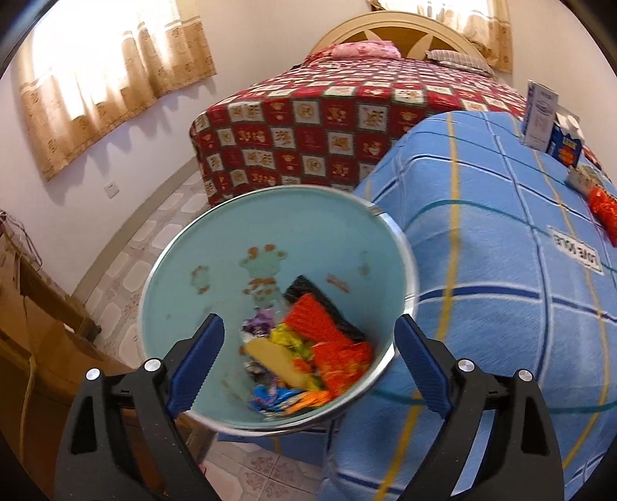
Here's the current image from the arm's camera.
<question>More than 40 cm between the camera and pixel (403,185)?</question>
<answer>no</answer>
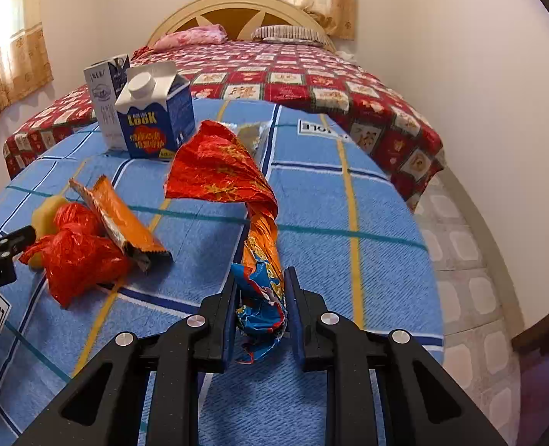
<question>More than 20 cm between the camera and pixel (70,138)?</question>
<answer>yes</answer>
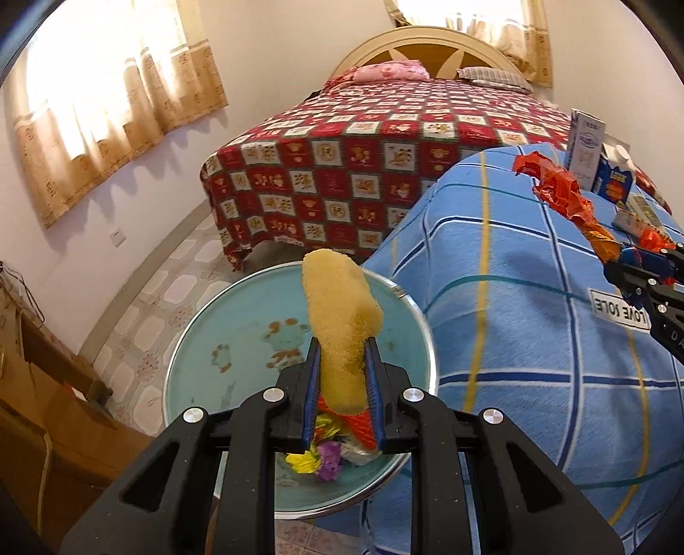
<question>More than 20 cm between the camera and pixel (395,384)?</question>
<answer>no</answer>
